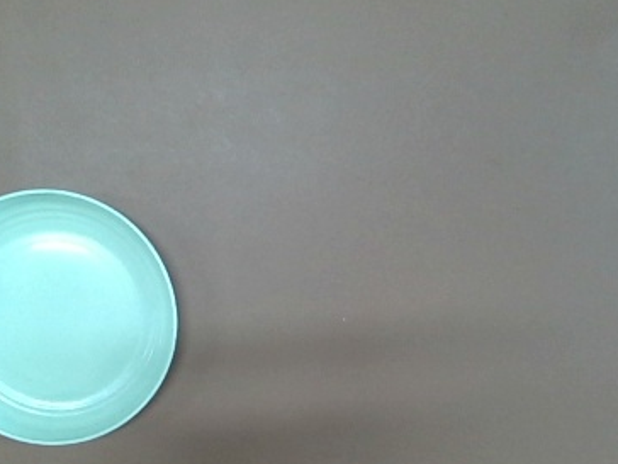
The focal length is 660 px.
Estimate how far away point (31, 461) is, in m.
0.546
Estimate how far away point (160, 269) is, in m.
0.496
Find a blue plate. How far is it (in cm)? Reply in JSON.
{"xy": [46, 293], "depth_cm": 52.0}
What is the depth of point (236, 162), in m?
0.506
